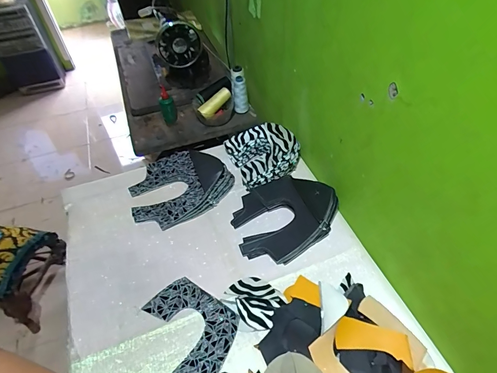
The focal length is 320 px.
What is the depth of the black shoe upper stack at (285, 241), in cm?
72.1
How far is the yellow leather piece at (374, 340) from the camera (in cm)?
53.7
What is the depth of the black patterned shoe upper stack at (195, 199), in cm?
79.3
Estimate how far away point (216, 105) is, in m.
0.95
